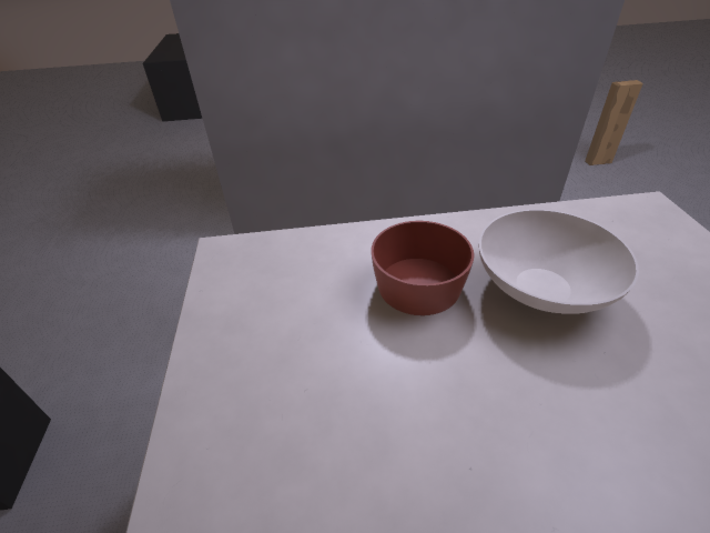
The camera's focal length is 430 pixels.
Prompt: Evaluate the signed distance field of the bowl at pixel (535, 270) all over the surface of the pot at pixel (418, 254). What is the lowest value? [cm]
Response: 0.8 centimetres

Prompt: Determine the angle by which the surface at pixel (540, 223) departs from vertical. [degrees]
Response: 30°

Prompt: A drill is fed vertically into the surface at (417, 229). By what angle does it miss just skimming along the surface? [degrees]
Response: 6°

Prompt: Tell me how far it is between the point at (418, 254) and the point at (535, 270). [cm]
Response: 17.8 centimetres

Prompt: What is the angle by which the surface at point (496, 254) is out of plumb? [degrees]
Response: 47°

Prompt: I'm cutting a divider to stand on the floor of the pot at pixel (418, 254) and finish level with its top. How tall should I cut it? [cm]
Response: 6.5 centimetres

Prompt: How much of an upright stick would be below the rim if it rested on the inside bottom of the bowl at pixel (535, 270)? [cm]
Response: 6.6 centimetres

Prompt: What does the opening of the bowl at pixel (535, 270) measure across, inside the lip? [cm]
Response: 19.7 centimetres

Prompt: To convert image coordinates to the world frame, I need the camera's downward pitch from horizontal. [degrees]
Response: 41°

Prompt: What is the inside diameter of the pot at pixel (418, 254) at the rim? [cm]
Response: 13.6 centimetres

